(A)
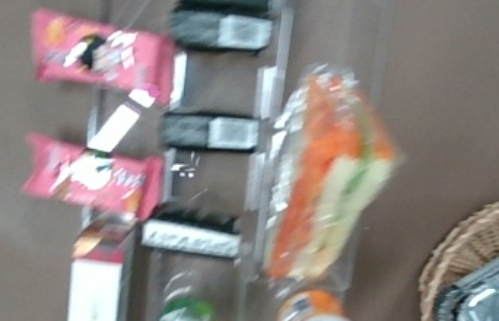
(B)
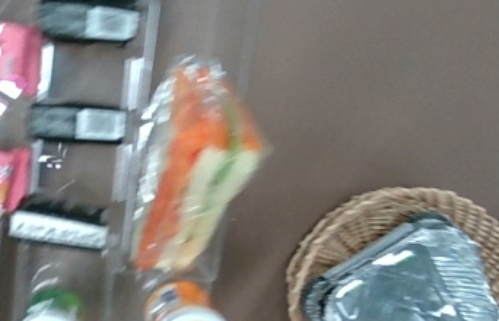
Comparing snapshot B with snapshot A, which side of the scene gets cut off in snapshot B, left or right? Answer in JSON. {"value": "left"}
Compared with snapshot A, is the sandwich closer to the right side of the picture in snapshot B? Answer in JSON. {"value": "no"}
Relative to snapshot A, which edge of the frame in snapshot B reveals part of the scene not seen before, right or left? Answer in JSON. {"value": "right"}
